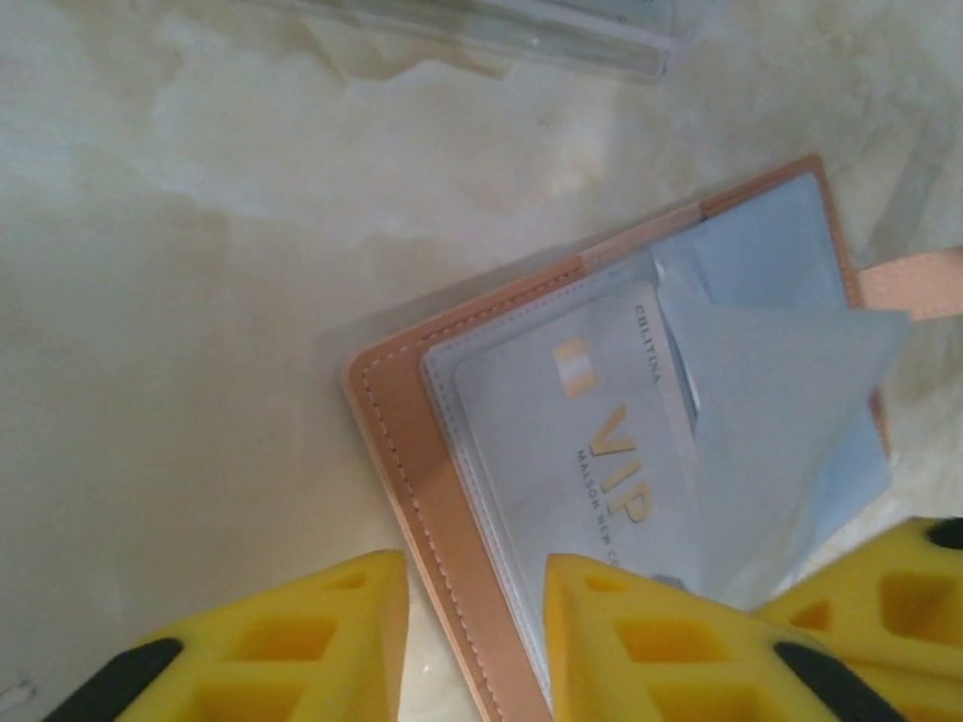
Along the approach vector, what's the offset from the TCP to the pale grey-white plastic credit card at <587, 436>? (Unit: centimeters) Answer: 3.7cm.
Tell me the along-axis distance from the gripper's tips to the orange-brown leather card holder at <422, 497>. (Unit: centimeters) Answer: 1.9cm.
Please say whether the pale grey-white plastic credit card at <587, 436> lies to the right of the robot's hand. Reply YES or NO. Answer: YES.
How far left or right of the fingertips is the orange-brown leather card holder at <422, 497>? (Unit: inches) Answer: Left 0.4in.
